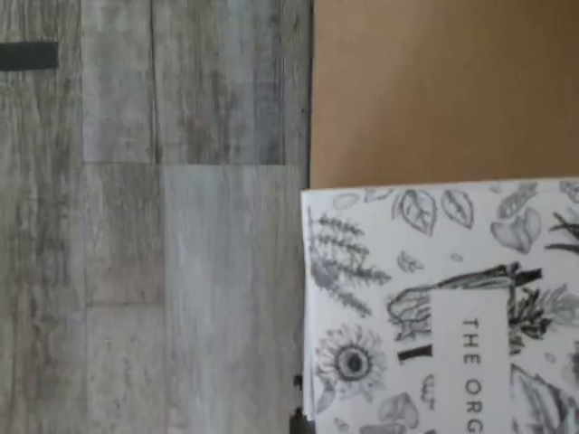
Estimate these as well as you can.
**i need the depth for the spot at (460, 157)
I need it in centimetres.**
29.4cm

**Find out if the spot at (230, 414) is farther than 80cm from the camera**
no

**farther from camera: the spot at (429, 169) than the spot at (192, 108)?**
no

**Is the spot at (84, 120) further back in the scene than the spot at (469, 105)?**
yes

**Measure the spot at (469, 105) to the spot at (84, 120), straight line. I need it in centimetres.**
24.6cm

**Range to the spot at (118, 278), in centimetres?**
37.3cm

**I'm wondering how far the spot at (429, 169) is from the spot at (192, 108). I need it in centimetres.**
16.6cm

